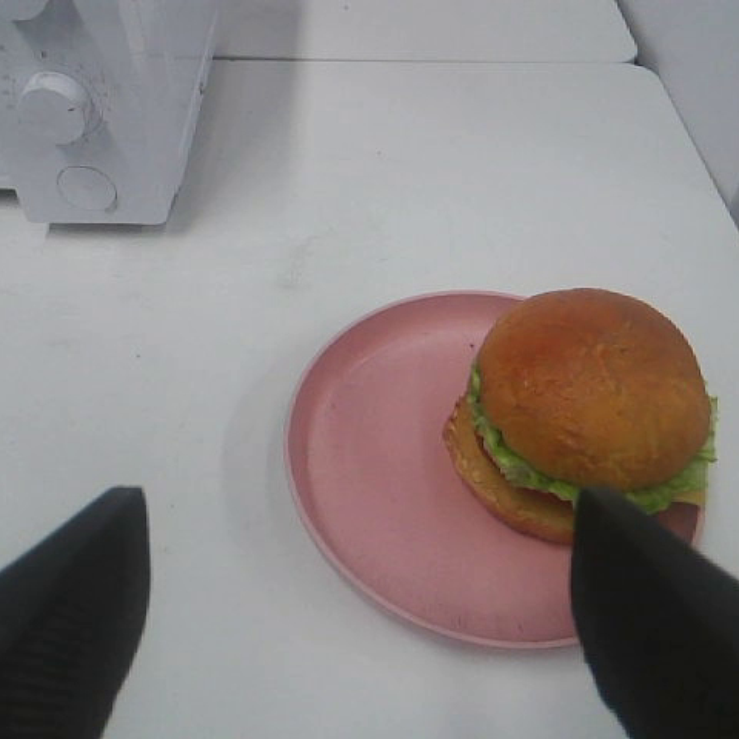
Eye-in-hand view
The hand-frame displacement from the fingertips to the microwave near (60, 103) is 161 millimeters to the left, 41 millimeters up and 353 millimeters forward.
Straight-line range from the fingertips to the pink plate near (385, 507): 271 millimeters.
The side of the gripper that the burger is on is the right.
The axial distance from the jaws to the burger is 182 millimeters.
